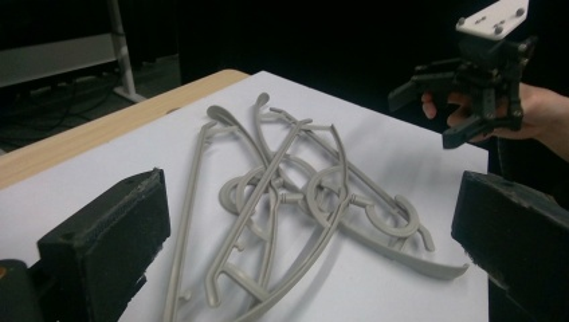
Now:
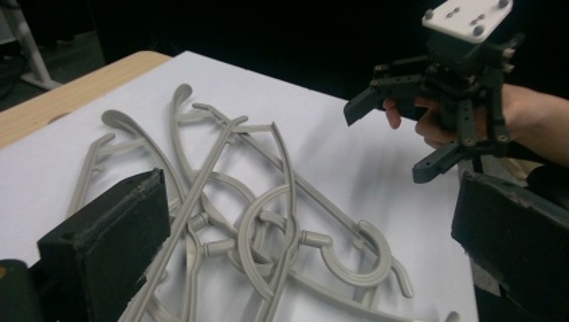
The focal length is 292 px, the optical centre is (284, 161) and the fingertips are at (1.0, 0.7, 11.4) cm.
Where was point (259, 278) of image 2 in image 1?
[321, 216]
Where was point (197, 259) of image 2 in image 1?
[277, 202]
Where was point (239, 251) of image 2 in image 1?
[307, 200]
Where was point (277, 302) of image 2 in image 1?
[331, 235]
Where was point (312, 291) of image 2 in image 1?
[356, 237]
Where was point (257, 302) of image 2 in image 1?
[318, 235]
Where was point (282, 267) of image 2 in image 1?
[336, 215]
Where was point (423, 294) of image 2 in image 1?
[442, 253]
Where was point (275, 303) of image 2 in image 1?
[330, 235]
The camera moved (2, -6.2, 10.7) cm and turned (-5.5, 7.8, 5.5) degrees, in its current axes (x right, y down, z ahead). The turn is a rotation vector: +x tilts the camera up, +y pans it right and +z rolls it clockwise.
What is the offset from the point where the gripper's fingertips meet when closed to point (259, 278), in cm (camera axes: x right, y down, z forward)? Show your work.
Same point in image 1: (321, 216)
Lens distortion: small
Without the rotation = (321, 216) rotated by (5.5, -7.8, -5.5) degrees = (285, 185)
Shift in y = 185 - 278 = -93 px
Pixels from centre = 185 - 161 = 24 px
Depth = (focal length * move down - pixels from centre * move ahead) / shift = (292 * (-6.2) - 24 * 10.7) / (-93) = (-1810.4 - 256.8) / (-93) = -2067.2 / (-93) = 22.2 cm
Right of the camera = (x - centre x) * depth / focal length = (259 - 284) * 22.2 / 292 = -1.9 cm
Down from the camera = (y - centre y) * depth / focal length = (278 - 161) * 22.2 / 292 = 8.9 cm
Offset = (right, down, depth) - fingertips = (-1.9, 8.9, 22.2) - (1.0, 0.7, 11.4) = (-2.9, 8.2, 10.8) cm
Between the fingers? no
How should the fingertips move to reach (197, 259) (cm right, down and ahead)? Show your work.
Same point in image 1: (277, 202)
Lens distortion: small
Without the rotation = (277, 202) rotated by (5.5, -7.8, -5.5) degrees = (240, 176)
Shift in y = 176 - 259 = -83 px
Pixels from centre = 176 - 161 = 15 px
Depth = (focal length * move down - pixels from centre * move ahead) / shift = (292 * (-6.2) - 15 * 10.7) / (-83) = (-1810.4 - 160.5) / (-83) = -1970.9 / (-83) = 23.7 cm
Right of the camera = (x - centre x) * depth / focal length = (197 - 284) * 23.7 / 292 = -7.1 cm
Down from the camera = (y - centre y) * depth / focal length = (259 - 161) * 23.7 / 292 = 8.0 cm
Offset = (right, down, depth) - fingertips = (-7.1, 8.0, 23.7) - (1.0, 0.7, 11.4) = (-8.1, 7.3, 12.3) cm
Between the fingers? no
